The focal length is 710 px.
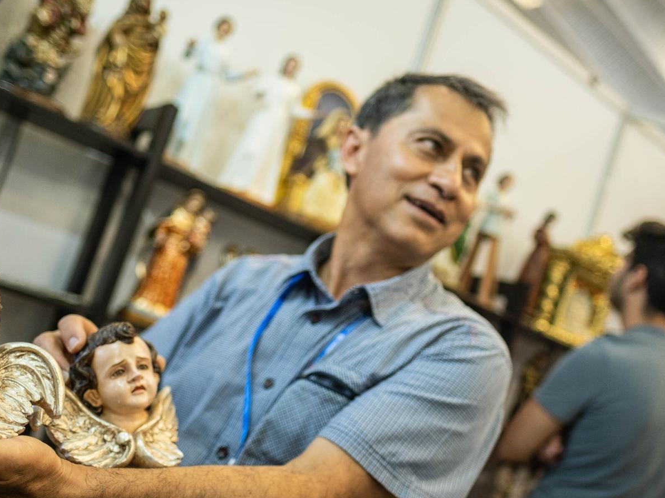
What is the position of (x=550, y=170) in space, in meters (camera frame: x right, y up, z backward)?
(1.17, 0.42, -3.80)

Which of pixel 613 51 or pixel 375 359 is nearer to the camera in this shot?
pixel 375 359

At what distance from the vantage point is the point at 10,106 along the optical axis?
2.02 meters

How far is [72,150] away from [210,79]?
50 centimetres

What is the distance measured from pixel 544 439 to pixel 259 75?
1616mm

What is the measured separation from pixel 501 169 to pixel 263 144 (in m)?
1.55

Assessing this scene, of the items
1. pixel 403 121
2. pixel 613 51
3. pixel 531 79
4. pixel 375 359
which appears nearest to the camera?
pixel 375 359

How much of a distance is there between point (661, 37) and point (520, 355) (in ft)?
7.14

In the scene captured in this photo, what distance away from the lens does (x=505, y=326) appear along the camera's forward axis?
3248mm

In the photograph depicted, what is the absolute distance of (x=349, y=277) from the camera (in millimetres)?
1376

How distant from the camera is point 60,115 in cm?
199

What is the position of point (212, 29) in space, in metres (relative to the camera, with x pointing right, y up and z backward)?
(-0.42, 0.77, -2.55)

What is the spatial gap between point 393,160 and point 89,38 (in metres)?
1.38

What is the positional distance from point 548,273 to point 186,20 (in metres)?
2.07

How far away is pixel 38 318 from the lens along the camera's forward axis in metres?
2.21

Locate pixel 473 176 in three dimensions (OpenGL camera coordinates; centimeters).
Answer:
(28, 14, -141)

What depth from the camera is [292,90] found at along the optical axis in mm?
2513

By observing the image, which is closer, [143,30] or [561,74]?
[143,30]

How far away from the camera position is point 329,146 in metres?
2.72

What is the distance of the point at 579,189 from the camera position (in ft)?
13.1

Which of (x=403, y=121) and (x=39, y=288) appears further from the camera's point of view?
(x=39, y=288)

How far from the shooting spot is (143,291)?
2.23m

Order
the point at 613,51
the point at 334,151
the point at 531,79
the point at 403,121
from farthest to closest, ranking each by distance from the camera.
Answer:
the point at 613,51
the point at 531,79
the point at 334,151
the point at 403,121
